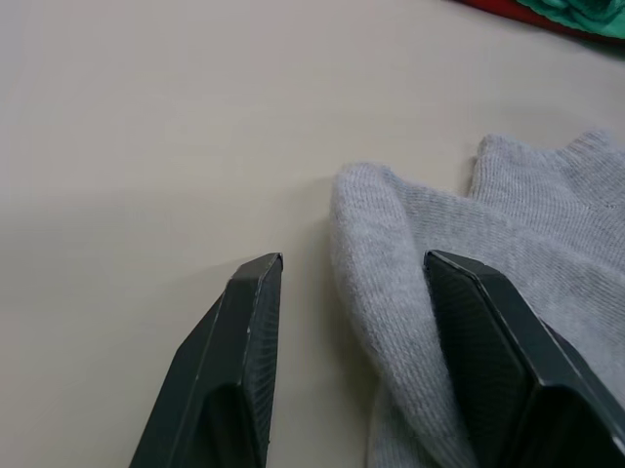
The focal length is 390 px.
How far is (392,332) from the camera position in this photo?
7.2cm

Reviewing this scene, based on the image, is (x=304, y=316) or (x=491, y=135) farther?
(x=491, y=135)

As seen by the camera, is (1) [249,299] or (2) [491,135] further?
(2) [491,135]

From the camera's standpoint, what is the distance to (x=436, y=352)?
7.3 cm

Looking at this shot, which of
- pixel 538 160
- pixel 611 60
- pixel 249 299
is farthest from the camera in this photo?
pixel 611 60

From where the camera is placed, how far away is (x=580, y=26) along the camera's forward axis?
0.26m

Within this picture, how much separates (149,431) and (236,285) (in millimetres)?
27

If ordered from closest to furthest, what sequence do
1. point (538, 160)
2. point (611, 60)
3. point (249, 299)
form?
1. point (249, 299)
2. point (538, 160)
3. point (611, 60)

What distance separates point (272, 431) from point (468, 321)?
4.6 cm

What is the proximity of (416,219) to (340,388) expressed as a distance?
5.0cm

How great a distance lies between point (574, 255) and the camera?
0.11 metres

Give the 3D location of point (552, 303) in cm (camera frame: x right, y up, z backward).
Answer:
(6.5, -1.9, -10.3)

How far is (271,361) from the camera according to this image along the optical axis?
2.84 inches

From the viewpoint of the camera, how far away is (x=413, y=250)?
0.09 m

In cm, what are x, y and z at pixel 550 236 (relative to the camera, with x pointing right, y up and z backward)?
(7.4, -0.1, -11.8)

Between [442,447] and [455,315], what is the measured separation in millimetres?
23

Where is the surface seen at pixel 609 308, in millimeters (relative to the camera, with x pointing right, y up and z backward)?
(82, -21, -105)

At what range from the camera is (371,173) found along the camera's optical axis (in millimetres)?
101

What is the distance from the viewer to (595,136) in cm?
15.0

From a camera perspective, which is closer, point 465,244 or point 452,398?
point 452,398

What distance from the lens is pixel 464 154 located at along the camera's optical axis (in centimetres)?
15.5

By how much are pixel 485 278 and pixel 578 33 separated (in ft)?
0.94

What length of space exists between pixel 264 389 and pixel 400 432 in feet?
0.10
